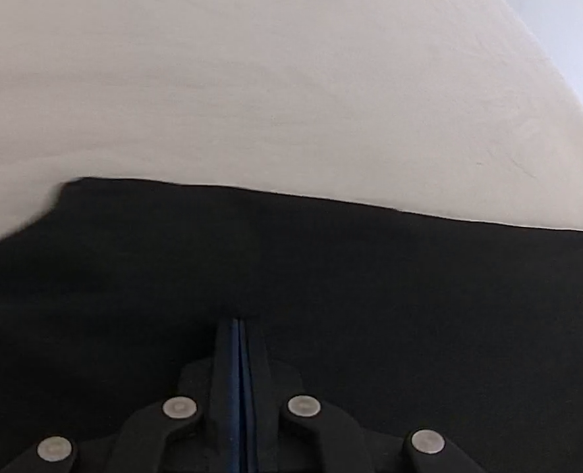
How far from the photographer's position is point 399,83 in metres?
0.250

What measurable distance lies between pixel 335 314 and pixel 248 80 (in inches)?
4.84

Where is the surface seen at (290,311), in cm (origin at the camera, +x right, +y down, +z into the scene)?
(0.0, 2.5, 13.6)

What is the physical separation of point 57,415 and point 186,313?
5.0 cm

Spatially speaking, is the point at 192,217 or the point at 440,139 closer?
the point at 192,217

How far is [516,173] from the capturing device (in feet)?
0.885

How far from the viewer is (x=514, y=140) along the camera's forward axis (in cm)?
28.9

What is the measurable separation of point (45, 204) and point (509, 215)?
258mm

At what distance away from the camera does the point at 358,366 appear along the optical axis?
0.453 feet

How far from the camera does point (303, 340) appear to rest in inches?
5.29

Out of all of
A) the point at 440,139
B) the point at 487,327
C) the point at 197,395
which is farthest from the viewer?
the point at 440,139

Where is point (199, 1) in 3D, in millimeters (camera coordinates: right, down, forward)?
(-51, -141, 209)

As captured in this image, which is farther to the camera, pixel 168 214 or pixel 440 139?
pixel 440 139

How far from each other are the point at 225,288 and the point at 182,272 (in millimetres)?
15

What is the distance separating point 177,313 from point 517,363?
16.0 centimetres

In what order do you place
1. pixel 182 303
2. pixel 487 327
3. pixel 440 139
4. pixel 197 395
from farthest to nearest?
pixel 440 139 > pixel 487 327 > pixel 182 303 > pixel 197 395

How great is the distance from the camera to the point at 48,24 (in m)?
0.160

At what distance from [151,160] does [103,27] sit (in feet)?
0.302

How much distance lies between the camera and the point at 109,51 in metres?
0.167

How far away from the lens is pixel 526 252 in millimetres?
214

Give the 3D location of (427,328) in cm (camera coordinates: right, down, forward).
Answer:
(5.6, 3.8, 15.7)

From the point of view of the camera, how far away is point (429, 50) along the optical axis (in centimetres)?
29.3
